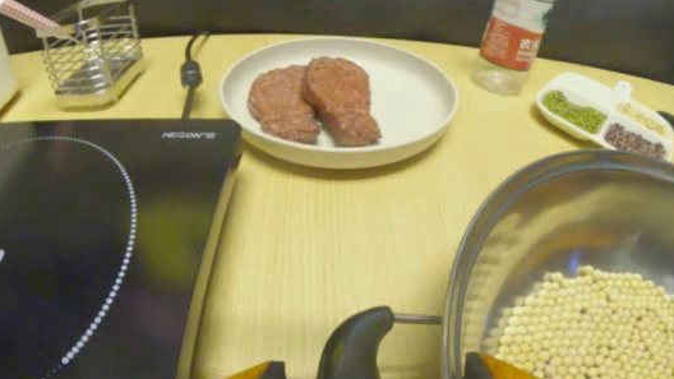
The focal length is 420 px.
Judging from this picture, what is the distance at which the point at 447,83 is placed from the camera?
0.36 metres

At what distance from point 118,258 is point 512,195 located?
0.632ft

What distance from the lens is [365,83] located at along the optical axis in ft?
1.23

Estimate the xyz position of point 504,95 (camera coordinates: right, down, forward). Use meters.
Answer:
(0.185, -0.120, 0.416)

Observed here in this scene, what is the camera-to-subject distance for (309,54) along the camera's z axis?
1.373ft

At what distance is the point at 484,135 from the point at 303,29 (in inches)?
12.15

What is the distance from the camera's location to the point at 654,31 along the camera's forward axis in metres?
0.45

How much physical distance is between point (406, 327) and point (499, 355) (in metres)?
0.05

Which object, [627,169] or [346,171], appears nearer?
[627,169]

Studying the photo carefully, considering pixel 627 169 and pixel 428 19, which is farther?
pixel 428 19

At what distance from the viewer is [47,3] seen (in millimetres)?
431

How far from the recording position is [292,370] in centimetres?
19.1

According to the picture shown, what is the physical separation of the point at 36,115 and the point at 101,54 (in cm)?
11.9

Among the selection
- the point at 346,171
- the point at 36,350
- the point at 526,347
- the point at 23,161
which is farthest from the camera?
the point at 346,171

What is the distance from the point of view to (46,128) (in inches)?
9.76

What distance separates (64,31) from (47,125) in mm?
133

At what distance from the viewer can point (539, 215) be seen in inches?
8.02

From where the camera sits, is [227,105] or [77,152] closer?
[77,152]

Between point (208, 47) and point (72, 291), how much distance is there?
412 mm

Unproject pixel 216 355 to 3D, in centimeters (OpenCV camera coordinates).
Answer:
(-6.5, 9.9, 19.4)

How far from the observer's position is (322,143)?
1.075 ft

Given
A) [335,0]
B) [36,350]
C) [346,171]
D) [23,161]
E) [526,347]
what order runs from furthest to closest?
[335,0]
[346,171]
[23,161]
[526,347]
[36,350]

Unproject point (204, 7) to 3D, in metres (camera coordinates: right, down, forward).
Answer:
(-0.182, -0.278, 0.481)
